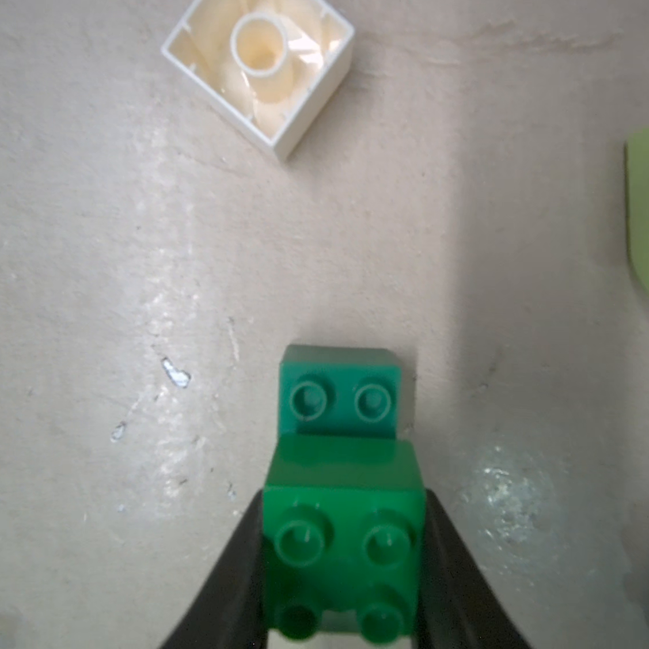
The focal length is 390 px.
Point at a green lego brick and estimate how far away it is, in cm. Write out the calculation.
Pixel: (342, 555)
Opposite edges: (263, 535), (420, 543)
Span in the image = sqrt((420 - 263)^2 + (543 - 535)^2) = 157 px
Real span: about 3.2 cm
Distance from the camera = focal length * real span / span in the image = 390 * 3.2 / 157 = 7.9 cm
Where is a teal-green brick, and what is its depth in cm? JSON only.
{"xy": [340, 391], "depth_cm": 9.9}
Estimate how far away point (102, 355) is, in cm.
11.4
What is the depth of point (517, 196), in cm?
11.7
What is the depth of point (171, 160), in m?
0.110
